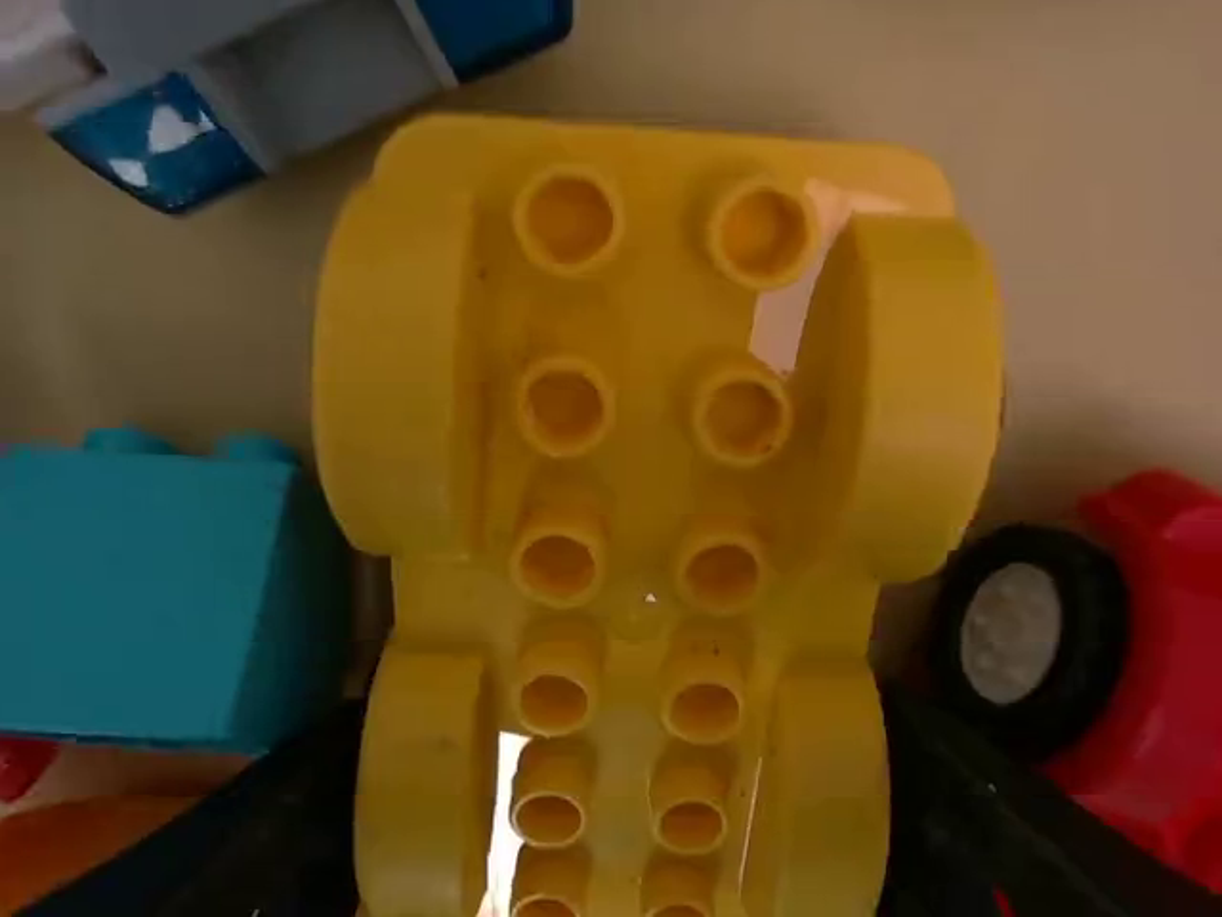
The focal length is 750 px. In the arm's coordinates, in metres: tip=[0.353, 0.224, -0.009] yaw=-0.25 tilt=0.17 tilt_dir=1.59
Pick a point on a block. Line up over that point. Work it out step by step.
Block: pixel (142, 595)
Going straight down, the gripper lands at: (631, 736)
Error right in the image ≈ -0.050 m
Error up in the image ≈ 0.025 m
Image right, in the arm's axes = (cos(yaw), sin(yaw)) = (cos(-0.25), sin(-0.25)) = (0.969, -0.247)
Image up, in the arm's axes = (-sin(yaw), cos(yaw)) = (0.247, 0.969)
Move = error right × image right + error up × image up = -0.050 × (0.969, -0.247) + 0.025 × (0.247, 0.969) = (-0.042, 0.037) m
Goal = tip + move = (0.353, 0.224) + (-0.042, 0.037) = (0.311, 0.261) m
Distance to move = √((-0.042)² + 0.037²) = 0.056 m
Lined up already (within 0.02 m)? 0.056 ≥ 0.02, so no
